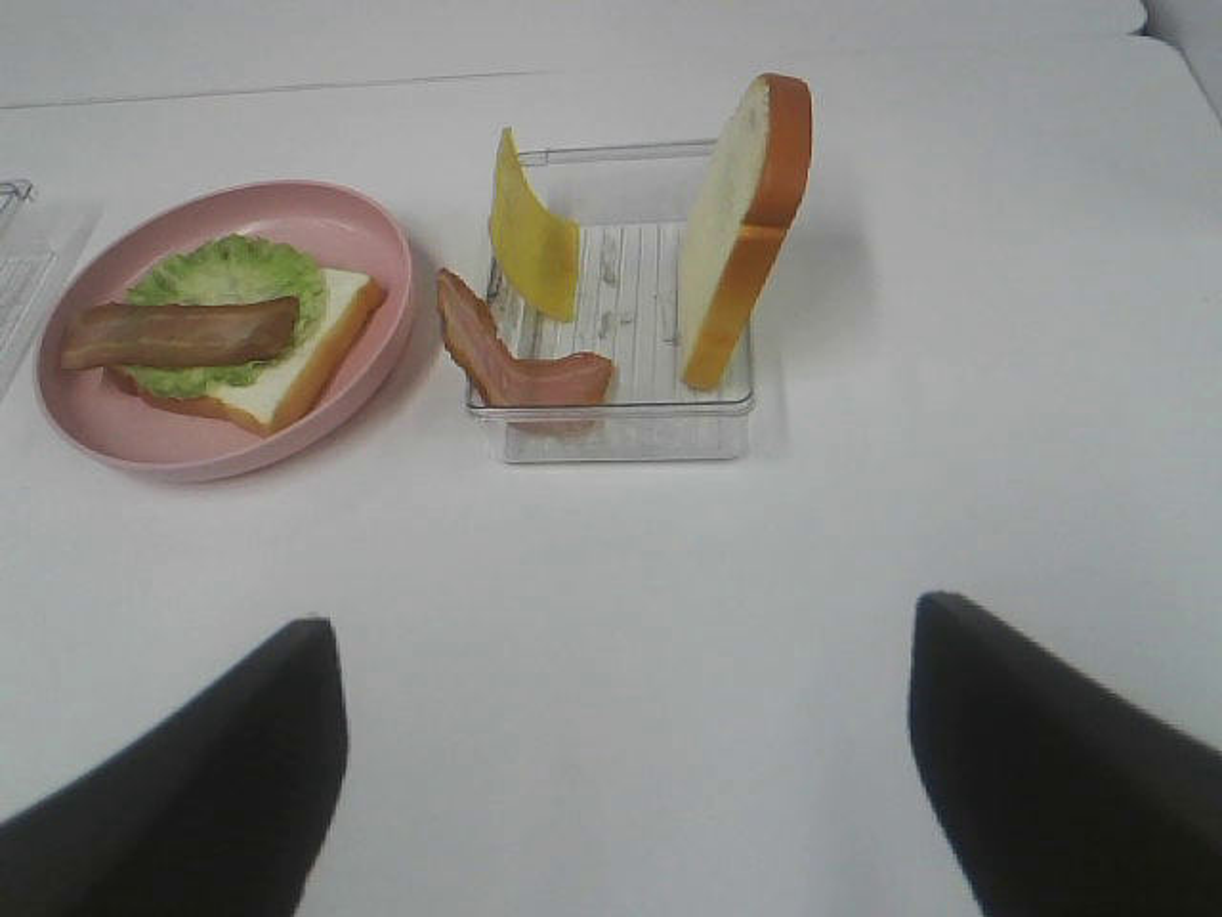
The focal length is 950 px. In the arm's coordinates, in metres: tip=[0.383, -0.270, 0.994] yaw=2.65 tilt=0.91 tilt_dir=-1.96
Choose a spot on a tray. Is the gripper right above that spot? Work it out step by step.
Tray: at (611, 436)
Where the gripper would land: (690, 884)
Offset right in the picture ≈ -0.027 m
Offset up in the picture ≈ 0.188 m
Picture right, in the arm's axes = (cos(yaw), sin(yaw)) = (cos(2.65), sin(2.65)) = (-0.882, 0.472)
Picture up, in the arm's axes = (-sin(yaw), cos(yaw)) = (-0.472, -0.882)
Move = offset right * picture right + offset up * picture up = -0.027 * (-0.882, 0.472) + 0.188 * (-0.472, -0.882) = (-0.065, -0.179) m
Goal = tip + move = (0.383, -0.270) + (-0.065, -0.179) = (0.318, -0.449) m
Distance to move = sqrt((-0.065)^2 + (-0.179)^2) = 0.190 m
Lined up (within 0.02 m)? 0.190 >= 0.02, so no
